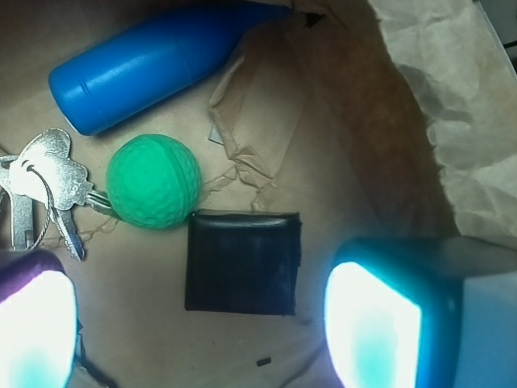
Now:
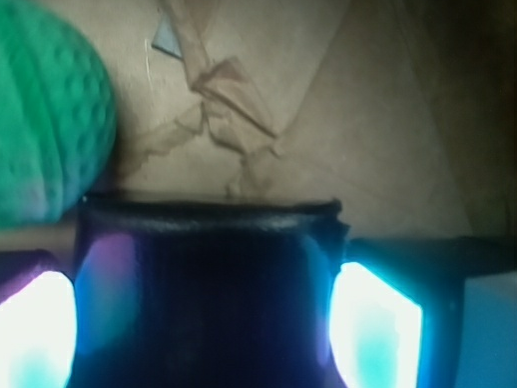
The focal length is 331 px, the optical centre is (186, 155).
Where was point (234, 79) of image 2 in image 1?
[249, 154]
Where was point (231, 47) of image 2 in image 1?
[246, 138]
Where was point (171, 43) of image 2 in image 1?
[217, 138]
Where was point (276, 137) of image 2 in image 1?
[272, 178]
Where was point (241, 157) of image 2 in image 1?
[256, 189]
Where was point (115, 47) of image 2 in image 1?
[192, 142]
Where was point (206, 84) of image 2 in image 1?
[236, 157]
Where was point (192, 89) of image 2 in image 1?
[229, 159]
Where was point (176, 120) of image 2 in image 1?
[223, 174]
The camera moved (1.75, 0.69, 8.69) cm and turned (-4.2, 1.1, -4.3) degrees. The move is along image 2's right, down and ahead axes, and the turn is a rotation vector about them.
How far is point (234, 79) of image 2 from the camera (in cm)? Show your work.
In image 1: (249, 154)
Lens distortion: small
With the camera's turn undone = (249, 154) rotated by (4.2, -1.1, 4.3) degrees = (243, 134)
Parallax in y = 134 - 79 = 55 px
Pixels from centre = 134 - 155 = -21 px
Depth = (focal length * move down - pixels from centre * move ahead) / parallax = (331 * 0.69 - (-21) * 8.69) / 55 = (228.39 - (-182.49)) / 55 = 410.88 / 55 = 7.5 cm
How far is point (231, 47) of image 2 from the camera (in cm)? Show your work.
In image 1: (246, 138)
Lens distortion: small
With the camera's turn undone = (246, 138) rotated by (4.2, -1.1, 4.3) degrees = (242, 118)
Parallax in y = 118 - 47 = 71 px
Pixels from centre = 118 - 155 = -37 px
Depth = (focal length * move down - pixels from centre * move ahead) / parallax = (331 * 0.69 - (-37) * 8.69) / 71 = (228.39 - (-321.53)) / 71 = 549.92 / 71 = 7.7 cm
